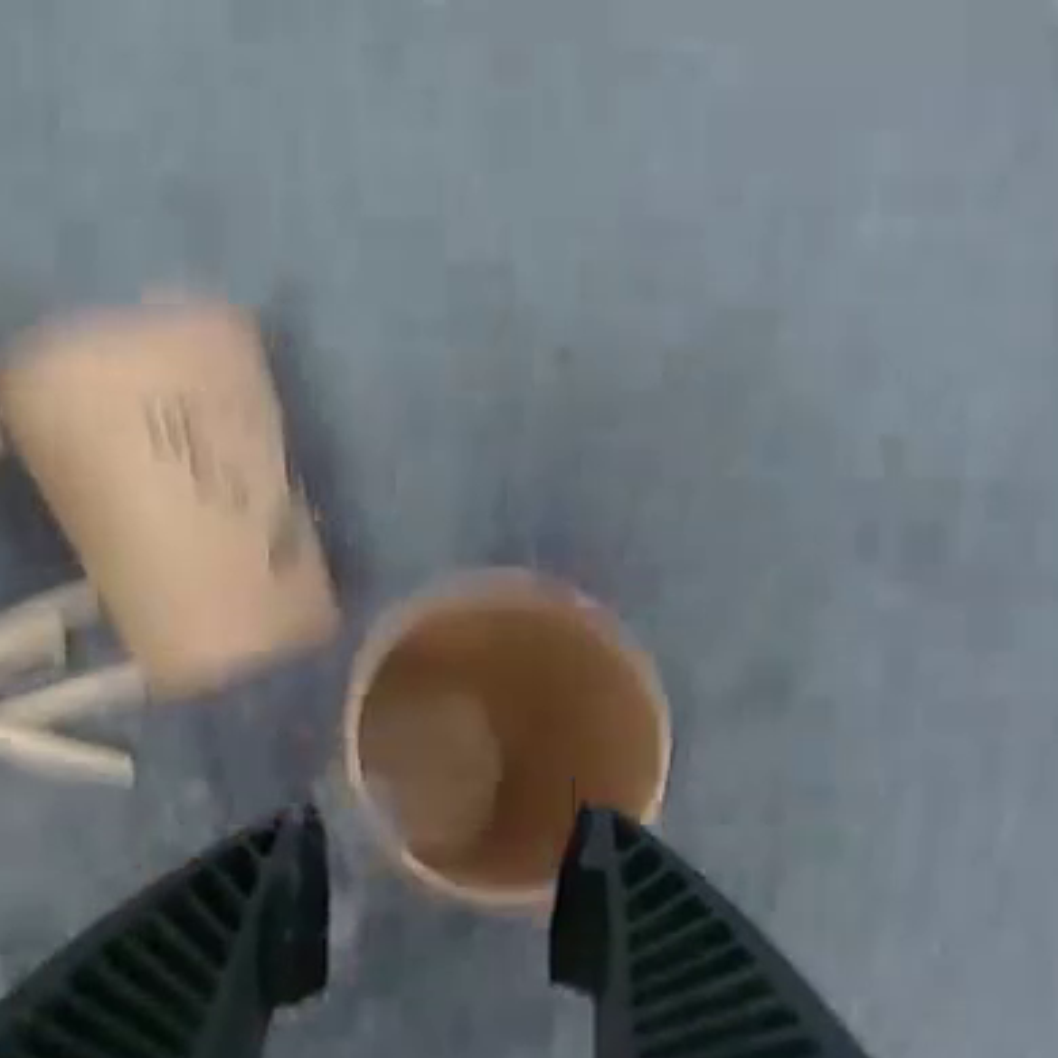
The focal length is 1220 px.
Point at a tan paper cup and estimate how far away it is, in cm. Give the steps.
Position in the image: (139, 408)
Endpoints: (62, 526), (286, 461)
Span in the image = √((286 − 62)² + (526 − 461)²) = 233 px
True span ≈ 5.7 cm
Depth = focal length × true span / span in the image = 1220 × 5.7 / 233 = 29.8 cm
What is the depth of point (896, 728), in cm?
39.4
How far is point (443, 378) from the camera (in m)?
0.38
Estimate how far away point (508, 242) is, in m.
0.40
